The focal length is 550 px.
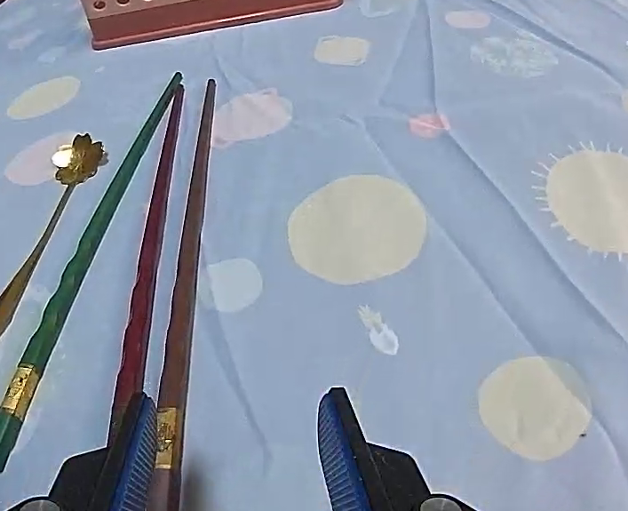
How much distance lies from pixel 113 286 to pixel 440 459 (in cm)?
13.2

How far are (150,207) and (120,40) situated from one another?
7.91 inches

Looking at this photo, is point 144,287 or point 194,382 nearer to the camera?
point 194,382

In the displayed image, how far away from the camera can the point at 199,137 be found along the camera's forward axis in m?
0.26

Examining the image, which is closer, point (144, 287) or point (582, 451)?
point (582, 451)

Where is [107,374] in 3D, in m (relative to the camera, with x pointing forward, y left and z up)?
(0.170, 0.067, -0.039)

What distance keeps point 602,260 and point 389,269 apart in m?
0.08

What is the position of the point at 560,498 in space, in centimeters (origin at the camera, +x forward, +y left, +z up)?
(12.7, -6.8, -6.3)

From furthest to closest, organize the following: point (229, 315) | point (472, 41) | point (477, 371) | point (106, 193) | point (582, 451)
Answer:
1. point (472, 41)
2. point (106, 193)
3. point (229, 315)
4. point (477, 371)
5. point (582, 451)

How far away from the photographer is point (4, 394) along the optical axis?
0.16 metres

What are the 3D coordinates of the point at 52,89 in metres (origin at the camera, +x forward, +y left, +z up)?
(0.329, 0.172, 0.114)

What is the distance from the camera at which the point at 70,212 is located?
0.23 metres

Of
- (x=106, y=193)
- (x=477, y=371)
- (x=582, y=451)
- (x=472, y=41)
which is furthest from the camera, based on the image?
(x=472, y=41)

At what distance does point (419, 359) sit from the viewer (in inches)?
6.46

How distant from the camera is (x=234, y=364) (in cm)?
17.0

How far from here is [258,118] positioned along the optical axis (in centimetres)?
26.4

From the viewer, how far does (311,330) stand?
0.18 meters

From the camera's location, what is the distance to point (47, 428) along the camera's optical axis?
0.515 feet

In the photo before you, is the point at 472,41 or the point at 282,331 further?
the point at 472,41

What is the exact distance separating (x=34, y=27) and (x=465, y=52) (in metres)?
0.38

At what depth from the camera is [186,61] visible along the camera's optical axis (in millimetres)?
323

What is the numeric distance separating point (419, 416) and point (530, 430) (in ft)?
0.11

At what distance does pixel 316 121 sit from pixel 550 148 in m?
0.11
